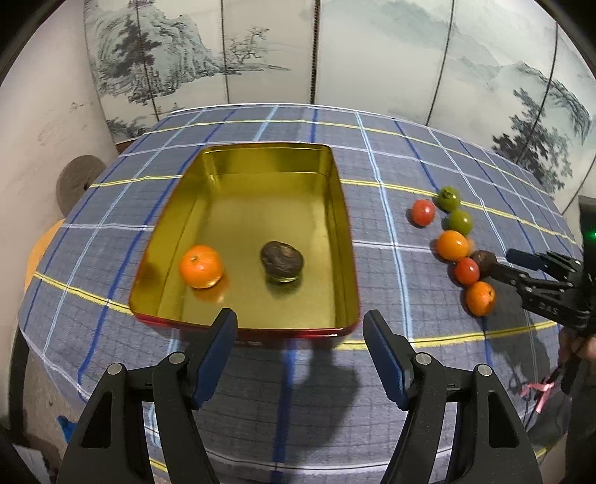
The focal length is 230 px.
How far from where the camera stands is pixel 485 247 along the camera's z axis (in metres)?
0.25

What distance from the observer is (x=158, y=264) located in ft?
0.61

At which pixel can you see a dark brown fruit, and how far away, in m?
(282, 261), 0.191 m

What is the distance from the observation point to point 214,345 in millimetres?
81

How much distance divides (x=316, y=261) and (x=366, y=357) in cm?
10.3

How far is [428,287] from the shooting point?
0.688 ft

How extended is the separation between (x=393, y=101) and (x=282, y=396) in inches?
39.23

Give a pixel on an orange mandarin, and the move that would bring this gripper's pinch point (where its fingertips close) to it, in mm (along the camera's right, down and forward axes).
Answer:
[201,266], offset (-83, -22, 52)

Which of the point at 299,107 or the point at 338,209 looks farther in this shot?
the point at 299,107

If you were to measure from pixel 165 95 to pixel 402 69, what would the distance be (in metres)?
1.21

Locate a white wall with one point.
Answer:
(37,130)

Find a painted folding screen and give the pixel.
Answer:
(335,48)

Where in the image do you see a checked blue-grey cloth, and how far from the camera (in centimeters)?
(391, 156), 36.3 centimeters

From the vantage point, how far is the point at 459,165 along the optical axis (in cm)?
38.1

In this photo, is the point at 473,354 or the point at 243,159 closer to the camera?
the point at 473,354

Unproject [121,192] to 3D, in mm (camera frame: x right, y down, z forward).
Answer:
(-305, -103, 296)

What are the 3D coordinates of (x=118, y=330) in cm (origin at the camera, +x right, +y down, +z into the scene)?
(-18.3, 7.9, 16.8)

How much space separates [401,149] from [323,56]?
583mm

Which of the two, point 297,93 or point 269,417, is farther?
point 297,93

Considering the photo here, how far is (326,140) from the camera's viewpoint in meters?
0.38

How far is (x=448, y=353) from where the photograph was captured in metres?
0.17

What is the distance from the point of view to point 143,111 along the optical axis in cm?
97.0
